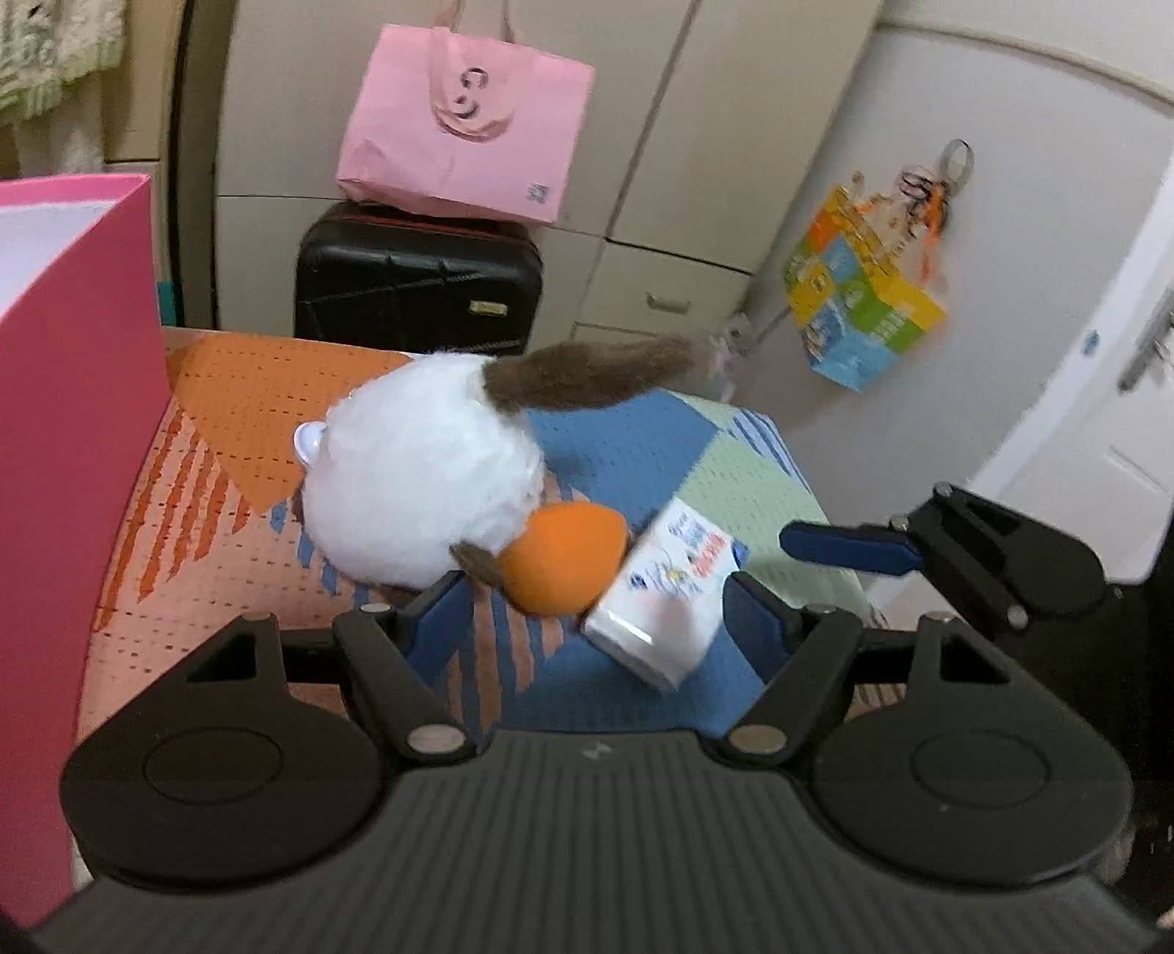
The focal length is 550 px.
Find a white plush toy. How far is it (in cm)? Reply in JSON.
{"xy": [425, 468], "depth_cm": 14.8}
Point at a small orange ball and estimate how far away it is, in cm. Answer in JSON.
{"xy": [569, 551], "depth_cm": 18.2}
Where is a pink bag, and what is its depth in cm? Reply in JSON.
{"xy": [462, 127], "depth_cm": 62.3}
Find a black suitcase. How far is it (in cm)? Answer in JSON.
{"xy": [389, 279], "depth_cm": 65.7}
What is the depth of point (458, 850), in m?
0.041
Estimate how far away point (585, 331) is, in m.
1.078
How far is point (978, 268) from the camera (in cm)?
57.4
